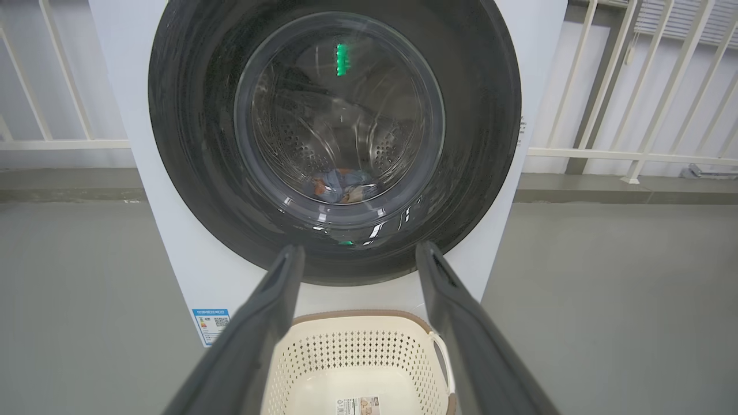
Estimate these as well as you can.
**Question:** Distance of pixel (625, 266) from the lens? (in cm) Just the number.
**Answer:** 89.7

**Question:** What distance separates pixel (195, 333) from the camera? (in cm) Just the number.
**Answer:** 61.0

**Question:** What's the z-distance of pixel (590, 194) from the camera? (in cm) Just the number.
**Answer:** 131.5

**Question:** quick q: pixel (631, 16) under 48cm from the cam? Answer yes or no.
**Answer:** no

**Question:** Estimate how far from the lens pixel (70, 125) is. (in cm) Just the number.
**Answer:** 100.4

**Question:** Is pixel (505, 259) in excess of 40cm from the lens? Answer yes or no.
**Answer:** yes

